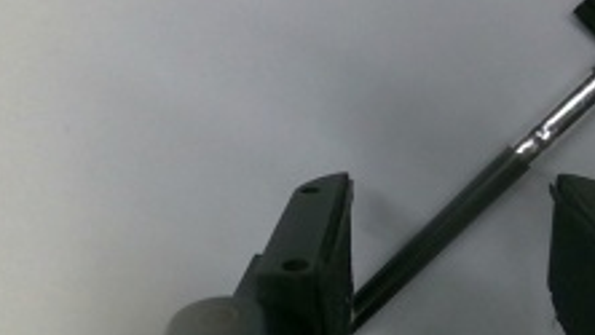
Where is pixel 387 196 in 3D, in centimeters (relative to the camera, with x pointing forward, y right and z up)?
(11.7, 1.8, -0.6)

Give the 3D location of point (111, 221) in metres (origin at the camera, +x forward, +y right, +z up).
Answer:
(0.139, -0.041, -0.012)

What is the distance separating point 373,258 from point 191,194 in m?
0.042

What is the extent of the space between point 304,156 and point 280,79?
0.017 metres

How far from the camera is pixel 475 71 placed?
0.356ft

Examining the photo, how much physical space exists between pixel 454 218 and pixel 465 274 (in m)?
0.012

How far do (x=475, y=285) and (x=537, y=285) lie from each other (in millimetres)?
12

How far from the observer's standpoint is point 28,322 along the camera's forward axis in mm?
150

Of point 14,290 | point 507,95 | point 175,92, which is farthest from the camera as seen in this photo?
point 14,290

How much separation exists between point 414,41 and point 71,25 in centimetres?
7.5

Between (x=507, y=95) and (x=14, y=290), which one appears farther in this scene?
(x=14, y=290)

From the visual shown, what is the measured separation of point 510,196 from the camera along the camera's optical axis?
0.109 m

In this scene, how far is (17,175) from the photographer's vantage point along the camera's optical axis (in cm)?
14.6

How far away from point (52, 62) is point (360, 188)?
0.243 ft

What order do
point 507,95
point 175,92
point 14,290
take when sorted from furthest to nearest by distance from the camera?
point 14,290, point 175,92, point 507,95

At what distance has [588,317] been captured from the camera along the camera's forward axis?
7.3 cm

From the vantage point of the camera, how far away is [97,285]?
0.142 m

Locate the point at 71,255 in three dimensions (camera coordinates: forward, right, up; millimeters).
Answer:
(144, -51, -20)

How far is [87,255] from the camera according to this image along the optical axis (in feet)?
0.467

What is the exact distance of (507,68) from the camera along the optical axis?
0.106 meters

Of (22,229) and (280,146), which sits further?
(22,229)

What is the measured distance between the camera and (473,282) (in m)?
0.113
